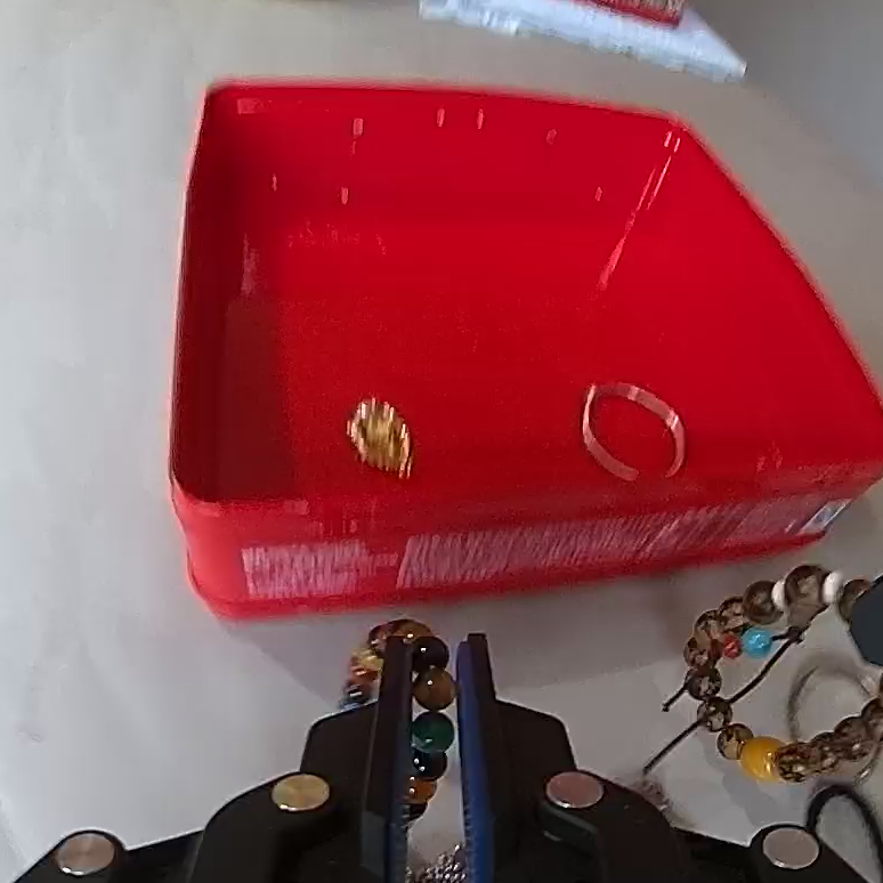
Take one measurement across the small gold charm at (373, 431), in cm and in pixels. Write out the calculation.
Physical span ≈ 2.5 cm
Edges: (349, 419), (411, 451)
Span in pixels = √((411 - 349)² + (451 - 419)²) = 70 px
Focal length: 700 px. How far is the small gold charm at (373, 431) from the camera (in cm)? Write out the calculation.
Distance = focal length · physical span / span in pixels = 700 · 2.5 / 70 = 25.0 cm
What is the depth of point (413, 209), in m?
0.344
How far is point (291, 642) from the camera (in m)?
0.210
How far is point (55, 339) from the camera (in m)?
0.258
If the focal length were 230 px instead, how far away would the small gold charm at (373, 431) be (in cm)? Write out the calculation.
Distance = focal length · physical span / span in pixels = 230 · 2.5 / 70 = 8.2 cm
